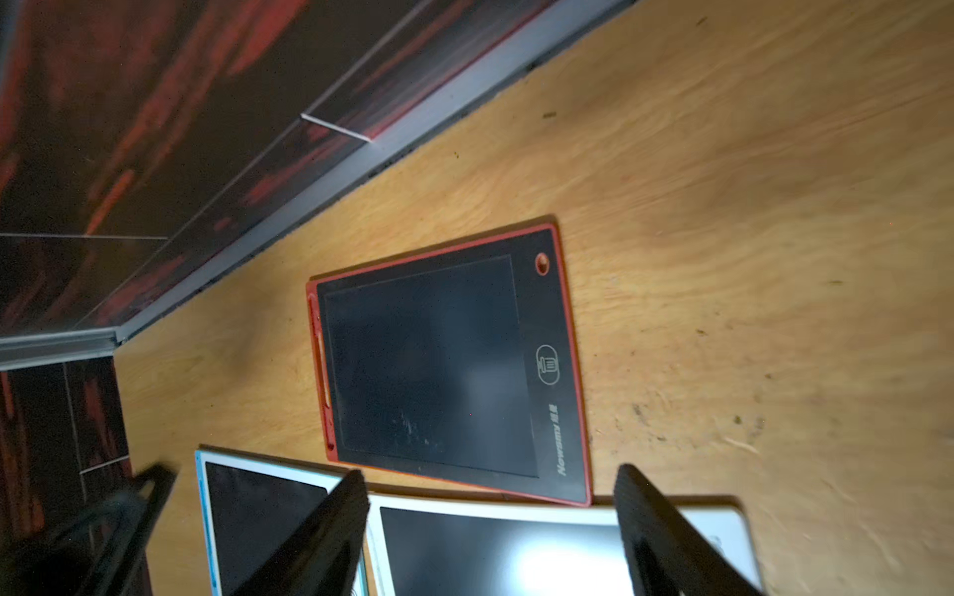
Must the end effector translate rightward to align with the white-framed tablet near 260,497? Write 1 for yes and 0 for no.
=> 0
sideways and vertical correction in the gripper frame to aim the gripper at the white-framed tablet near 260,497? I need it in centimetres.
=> 22.5 left; 23.8 down
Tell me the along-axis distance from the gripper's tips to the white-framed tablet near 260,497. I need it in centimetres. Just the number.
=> 15.6
